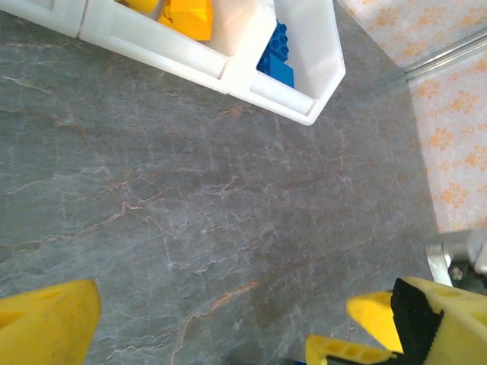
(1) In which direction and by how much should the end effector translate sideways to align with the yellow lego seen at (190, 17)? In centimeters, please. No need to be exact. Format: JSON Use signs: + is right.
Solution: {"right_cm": -4}
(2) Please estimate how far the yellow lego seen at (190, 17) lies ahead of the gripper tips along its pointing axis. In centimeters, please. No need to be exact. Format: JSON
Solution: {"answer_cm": 21}
